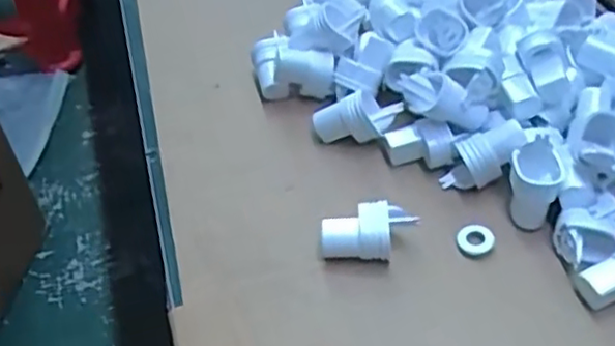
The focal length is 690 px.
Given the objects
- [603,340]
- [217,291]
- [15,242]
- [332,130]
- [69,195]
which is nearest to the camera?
[603,340]

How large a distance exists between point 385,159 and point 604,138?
144 mm

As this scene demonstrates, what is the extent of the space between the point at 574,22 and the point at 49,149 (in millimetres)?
1391

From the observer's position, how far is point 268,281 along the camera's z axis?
0.444 m

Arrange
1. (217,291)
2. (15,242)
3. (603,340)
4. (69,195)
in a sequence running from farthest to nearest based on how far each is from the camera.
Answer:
(69,195)
(15,242)
(217,291)
(603,340)

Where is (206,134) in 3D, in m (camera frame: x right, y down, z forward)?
(-0.083, -0.032, 0.567)

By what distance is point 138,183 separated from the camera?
1.403m

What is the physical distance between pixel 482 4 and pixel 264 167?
0.200 metres

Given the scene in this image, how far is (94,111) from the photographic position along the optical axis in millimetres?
1593

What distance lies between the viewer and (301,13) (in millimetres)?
556

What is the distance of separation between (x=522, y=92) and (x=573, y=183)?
82 mm

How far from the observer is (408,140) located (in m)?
0.495

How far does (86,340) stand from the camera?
122.2cm

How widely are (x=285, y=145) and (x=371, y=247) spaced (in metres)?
0.131

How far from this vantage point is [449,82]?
0.470 meters

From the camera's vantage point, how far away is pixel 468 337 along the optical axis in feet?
1.327

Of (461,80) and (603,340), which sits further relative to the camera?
(461,80)

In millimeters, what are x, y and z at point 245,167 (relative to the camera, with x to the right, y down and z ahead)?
(-48, -4, 535)

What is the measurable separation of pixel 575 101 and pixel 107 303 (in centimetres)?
100.0

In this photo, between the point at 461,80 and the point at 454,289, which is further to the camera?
the point at 461,80

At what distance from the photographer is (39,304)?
1271 millimetres

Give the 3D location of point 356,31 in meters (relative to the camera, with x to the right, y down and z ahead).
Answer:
(0.038, -0.109, 0.537)

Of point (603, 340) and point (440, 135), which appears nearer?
point (603, 340)
